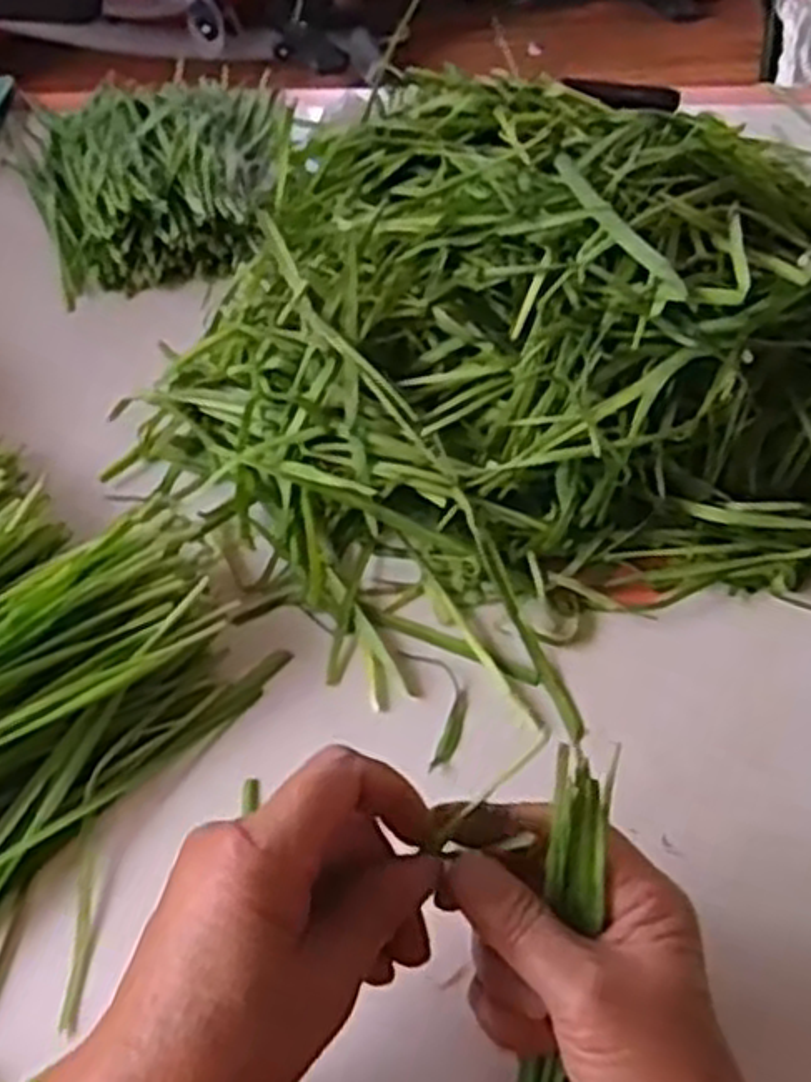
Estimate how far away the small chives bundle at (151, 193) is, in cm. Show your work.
Edges: (16, 154), (285, 154)
True size ≈ 18.9 cm
Apparent size = 285 - 16 = 269 px
Focal length ≈ 1110 px
Distance = focal length · true size / apparent size = 1110 · 18.9 / 269 = 78.0 cm
